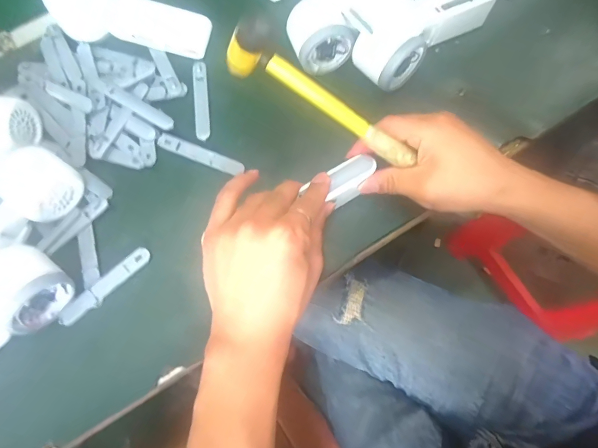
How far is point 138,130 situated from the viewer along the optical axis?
0.39m

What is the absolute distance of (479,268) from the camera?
3.377 feet

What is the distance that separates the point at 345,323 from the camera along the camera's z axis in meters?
0.43

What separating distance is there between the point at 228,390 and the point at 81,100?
320 mm

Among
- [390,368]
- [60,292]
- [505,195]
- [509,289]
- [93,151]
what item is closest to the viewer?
[505,195]

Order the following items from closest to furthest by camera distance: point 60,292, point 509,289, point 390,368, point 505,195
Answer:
1. point 505,195
2. point 60,292
3. point 390,368
4. point 509,289

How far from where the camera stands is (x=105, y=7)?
402mm

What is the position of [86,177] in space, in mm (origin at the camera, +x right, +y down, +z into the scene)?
(-213, -46, 384)

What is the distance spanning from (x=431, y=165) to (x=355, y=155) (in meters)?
0.07

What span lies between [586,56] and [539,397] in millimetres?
374

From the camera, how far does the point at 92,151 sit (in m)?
0.38

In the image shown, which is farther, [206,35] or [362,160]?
[206,35]

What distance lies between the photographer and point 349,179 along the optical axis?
0.34 metres

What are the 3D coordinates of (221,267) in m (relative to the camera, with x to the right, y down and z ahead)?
(-0.056, 0.032, 0.276)

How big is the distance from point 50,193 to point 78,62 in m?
0.16

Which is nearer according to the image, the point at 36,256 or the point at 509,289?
the point at 36,256

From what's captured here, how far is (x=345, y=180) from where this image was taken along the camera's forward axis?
1.109 feet

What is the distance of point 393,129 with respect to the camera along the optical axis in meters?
0.32

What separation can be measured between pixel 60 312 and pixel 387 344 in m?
0.33

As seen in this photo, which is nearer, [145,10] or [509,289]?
[145,10]

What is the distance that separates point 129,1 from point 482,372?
0.54 meters

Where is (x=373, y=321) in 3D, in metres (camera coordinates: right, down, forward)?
(0.083, 0.109, 0.427)

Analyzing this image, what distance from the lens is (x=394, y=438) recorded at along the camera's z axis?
0.41 metres
